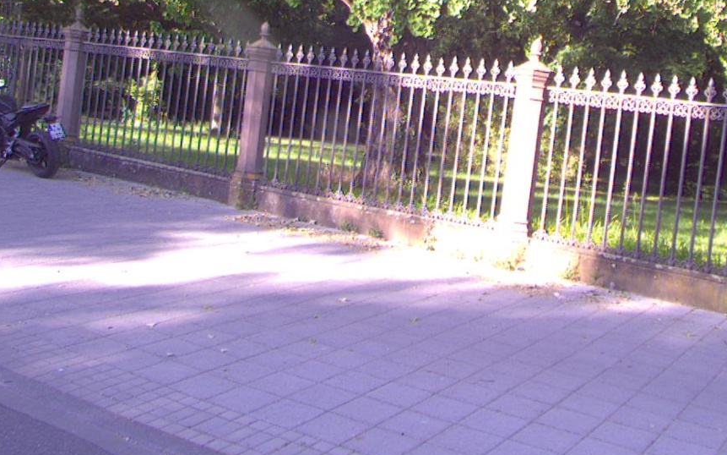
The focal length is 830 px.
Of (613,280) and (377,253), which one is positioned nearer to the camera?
(613,280)

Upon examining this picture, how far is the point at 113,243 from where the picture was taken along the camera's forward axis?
8047mm

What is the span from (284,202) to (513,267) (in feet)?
10.3

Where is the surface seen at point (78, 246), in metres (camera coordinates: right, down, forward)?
(-2.56, 0.15, 7.86)

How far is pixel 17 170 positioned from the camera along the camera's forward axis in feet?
39.2

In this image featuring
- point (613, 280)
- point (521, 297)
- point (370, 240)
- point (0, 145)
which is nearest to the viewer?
point (521, 297)

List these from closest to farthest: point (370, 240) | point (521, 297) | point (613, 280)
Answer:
point (521, 297) → point (613, 280) → point (370, 240)

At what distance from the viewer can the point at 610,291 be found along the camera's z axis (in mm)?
7755

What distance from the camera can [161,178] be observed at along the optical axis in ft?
37.1

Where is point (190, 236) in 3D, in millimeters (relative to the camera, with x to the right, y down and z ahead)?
(-1720, 71, 8587)

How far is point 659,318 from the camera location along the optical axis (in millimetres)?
6828

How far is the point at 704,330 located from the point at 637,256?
1.24 meters

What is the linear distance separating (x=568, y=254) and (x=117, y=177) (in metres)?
6.66

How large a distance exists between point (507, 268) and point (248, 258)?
2.52 metres

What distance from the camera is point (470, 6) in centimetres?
859

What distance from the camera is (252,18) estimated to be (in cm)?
3063

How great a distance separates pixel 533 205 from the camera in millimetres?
8356

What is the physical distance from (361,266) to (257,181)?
292 centimetres

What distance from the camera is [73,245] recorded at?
786 centimetres

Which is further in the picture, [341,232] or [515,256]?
[341,232]

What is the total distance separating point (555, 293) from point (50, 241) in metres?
4.60

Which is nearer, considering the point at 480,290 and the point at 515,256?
the point at 480,290

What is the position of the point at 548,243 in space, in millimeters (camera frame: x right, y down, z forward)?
(1846, 149, 8207)
